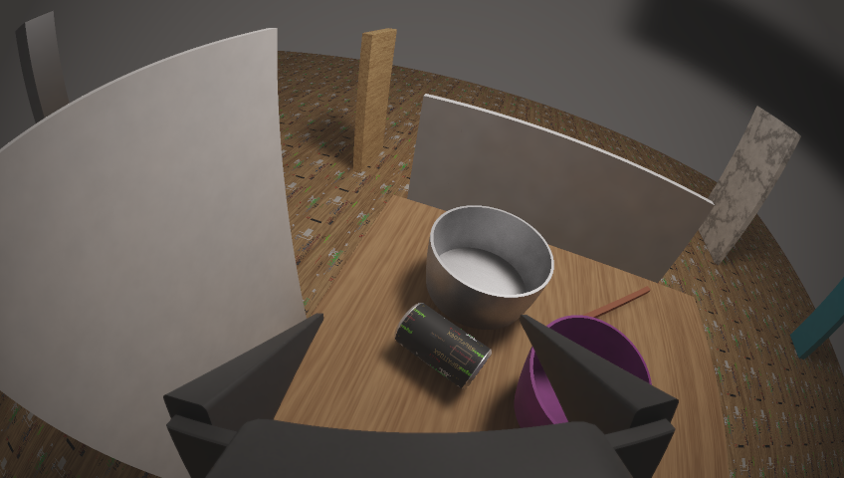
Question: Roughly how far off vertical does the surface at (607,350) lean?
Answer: ~11°.

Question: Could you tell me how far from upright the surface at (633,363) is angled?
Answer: ~7°.

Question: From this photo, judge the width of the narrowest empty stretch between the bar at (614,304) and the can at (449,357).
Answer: ~19 cm.

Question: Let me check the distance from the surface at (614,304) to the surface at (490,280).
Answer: ~26 cm.

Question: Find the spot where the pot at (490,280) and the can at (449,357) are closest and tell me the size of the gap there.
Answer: ~3 cm.

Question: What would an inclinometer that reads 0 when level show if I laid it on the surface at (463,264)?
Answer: ~0°.

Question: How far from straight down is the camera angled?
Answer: ~48°.

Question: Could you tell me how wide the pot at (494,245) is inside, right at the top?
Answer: ~19 cm.

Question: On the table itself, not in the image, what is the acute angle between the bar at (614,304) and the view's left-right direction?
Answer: ~21°.

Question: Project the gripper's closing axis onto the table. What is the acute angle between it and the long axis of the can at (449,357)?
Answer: ~37°.

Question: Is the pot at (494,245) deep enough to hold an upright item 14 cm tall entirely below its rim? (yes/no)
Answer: No.

